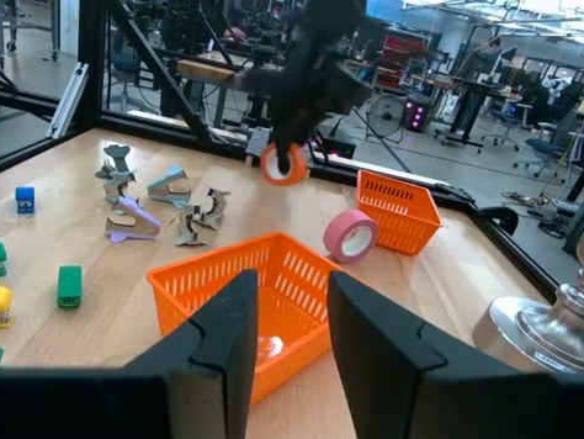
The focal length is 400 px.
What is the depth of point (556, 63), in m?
3.550
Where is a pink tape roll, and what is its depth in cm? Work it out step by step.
Position in the image: (352, 228)
Edges: (332, 254), (369, 217)
Span in the image = sqrt((369 - 332)^2 + (254 - 217)^2) = 52 px
True span: about 6.0 cm
Depth = focal length * true span / span in the image = 400 * 6.0 / 52 = 46.2 cm
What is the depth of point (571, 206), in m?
3.486
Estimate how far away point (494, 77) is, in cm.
375.1
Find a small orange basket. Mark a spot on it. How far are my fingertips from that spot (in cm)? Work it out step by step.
Where the fingertips would meet: at (297, 289), depth: about 10.9 cm
Small orange basket: at (410, 222), depth: about 51.3 cm
Forward = object depth - fingertip depth = 51.3 - 10.9 = 40.4 cm
Right of the fingertips: about 18.5 cm
Down from the fingertips: about -1.7 cm
Distance = sqrt(forward^2 + right^2 + down^2) = sqrt(40.4^2 + 18.5^2 + (-1.7)^2) = 44.5 cm
